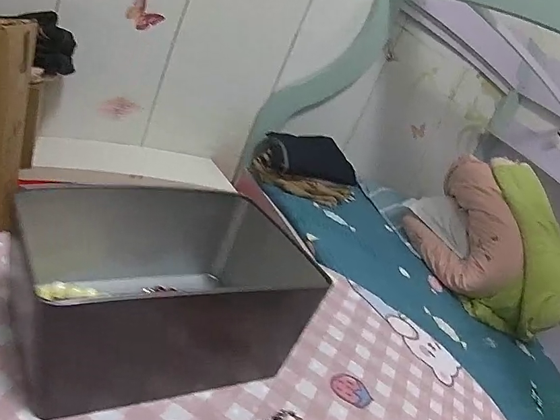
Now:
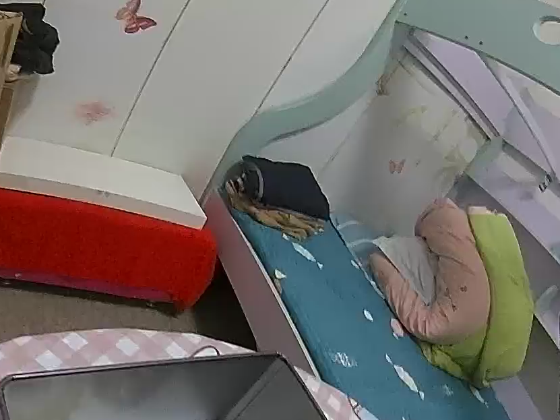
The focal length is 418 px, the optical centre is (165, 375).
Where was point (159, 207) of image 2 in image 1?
[190, 186]
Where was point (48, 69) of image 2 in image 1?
[70, 69]
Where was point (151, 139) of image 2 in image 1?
[177, 126]
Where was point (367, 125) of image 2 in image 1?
[382, 92]
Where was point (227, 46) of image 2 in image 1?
[234, 31]
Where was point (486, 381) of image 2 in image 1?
[530, 332]
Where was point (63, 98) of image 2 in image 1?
[88, 97]
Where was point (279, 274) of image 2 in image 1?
[311, 237]
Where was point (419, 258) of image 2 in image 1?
[450, 215]
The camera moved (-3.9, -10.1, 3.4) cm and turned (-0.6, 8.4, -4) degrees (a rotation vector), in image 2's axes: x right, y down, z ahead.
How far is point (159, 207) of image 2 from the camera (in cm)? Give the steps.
Same point in image 1: (190, 186)
Lens distortion: too large to triangulate
Depth: about 115.7 cm
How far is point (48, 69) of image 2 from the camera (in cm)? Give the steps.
Same point in image 1: (70, 69)
Lens distortion: too large to triangulate
Depth: about 88.8 cm
